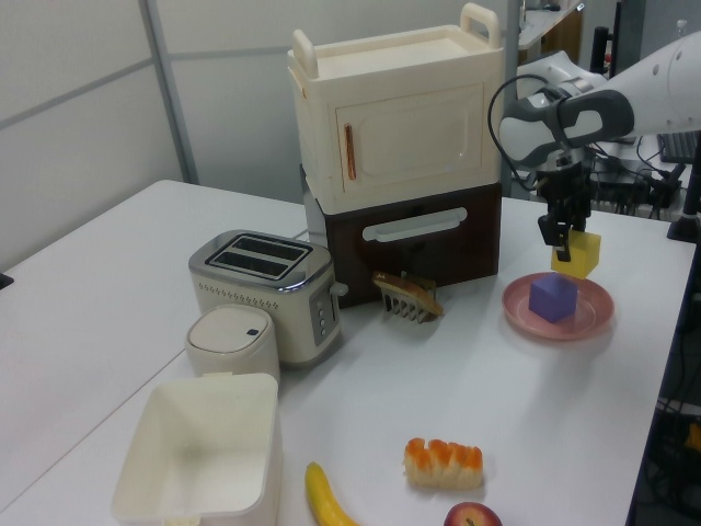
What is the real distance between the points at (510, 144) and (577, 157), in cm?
17.6
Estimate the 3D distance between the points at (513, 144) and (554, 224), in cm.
21.4
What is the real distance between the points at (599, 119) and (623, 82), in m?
0.051
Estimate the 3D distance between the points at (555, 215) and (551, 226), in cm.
3.9
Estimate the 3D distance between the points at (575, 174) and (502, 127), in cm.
19.8
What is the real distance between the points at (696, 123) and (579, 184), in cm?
37.6
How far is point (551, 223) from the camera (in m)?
1.118
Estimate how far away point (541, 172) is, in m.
1.130
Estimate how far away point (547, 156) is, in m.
0.966
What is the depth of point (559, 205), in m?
1.131
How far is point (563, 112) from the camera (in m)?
0.871
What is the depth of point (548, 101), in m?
0.956
